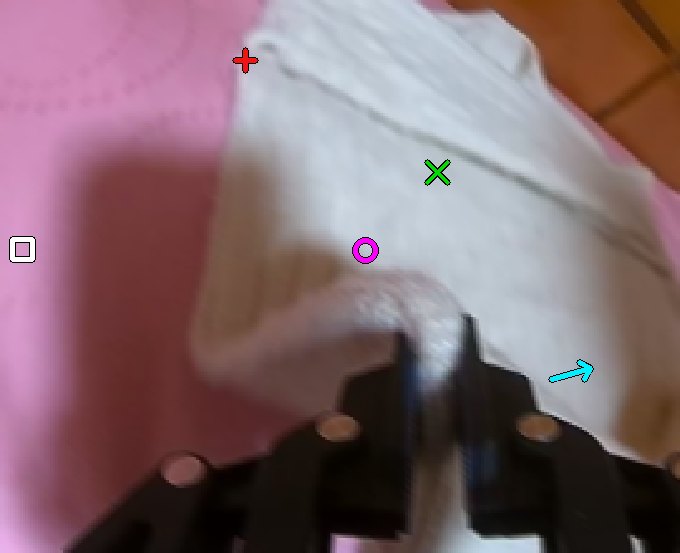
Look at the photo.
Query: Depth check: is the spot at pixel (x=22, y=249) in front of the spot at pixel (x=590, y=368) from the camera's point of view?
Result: Yes.
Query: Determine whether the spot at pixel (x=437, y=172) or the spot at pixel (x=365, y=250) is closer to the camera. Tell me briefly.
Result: The nearer one is the spot at pixel (x=365, y=250).
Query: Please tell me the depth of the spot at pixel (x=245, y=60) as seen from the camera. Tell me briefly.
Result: About 23.4 cm from the camera.
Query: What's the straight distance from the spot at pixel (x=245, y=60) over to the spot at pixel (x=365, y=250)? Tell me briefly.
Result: It's about 11.4 cm.
